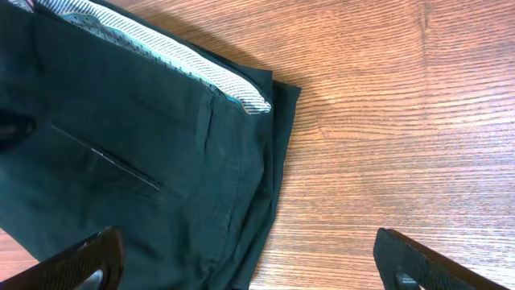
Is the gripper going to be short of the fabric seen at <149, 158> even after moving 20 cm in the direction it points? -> No
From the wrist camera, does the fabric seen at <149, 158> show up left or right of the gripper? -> left
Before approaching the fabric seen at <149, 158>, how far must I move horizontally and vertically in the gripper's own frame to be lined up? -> Left: 10.3 cm, down: 4.6 cm
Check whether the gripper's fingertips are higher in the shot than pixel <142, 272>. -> Yes
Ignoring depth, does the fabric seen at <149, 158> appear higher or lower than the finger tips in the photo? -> Higher
